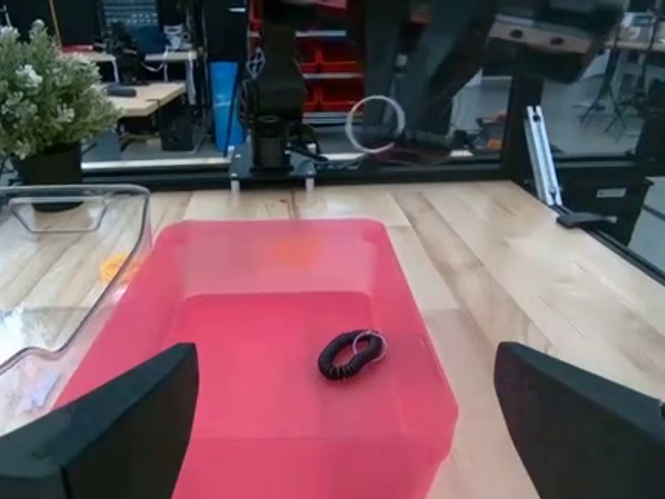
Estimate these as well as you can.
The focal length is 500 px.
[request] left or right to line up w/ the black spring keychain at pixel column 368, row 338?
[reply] Right
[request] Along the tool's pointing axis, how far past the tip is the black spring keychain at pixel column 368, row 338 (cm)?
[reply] 24.8 centimetres
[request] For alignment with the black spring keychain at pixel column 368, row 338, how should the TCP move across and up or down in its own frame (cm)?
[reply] Right 3.7 centimetres, down 11.4 centimetres
